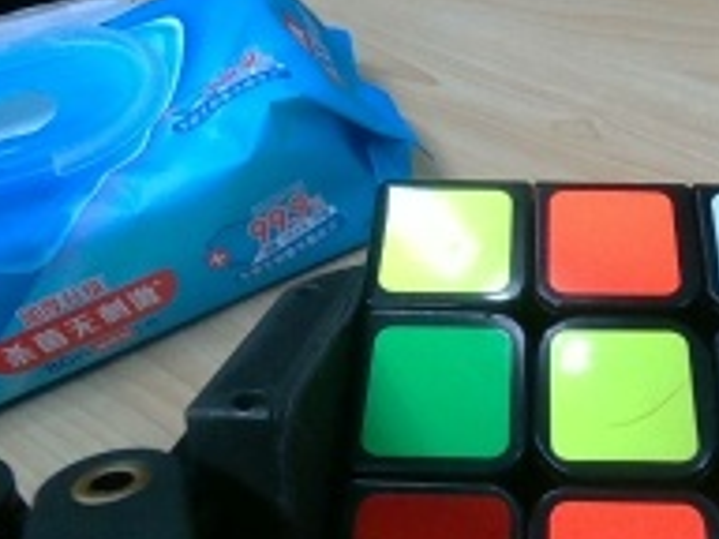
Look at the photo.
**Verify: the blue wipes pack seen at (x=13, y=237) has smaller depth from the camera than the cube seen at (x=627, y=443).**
no

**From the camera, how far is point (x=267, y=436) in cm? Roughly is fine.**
about 6 cm

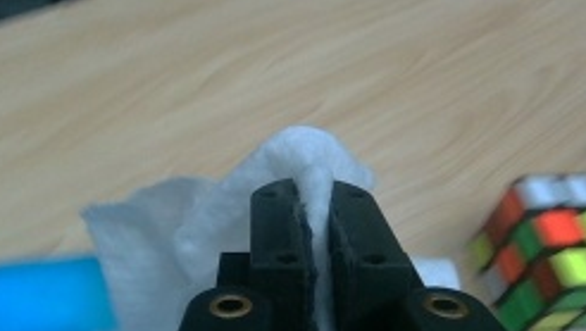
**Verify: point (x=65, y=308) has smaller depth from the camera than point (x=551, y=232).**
yes

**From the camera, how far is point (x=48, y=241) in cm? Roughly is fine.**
about 25 cm

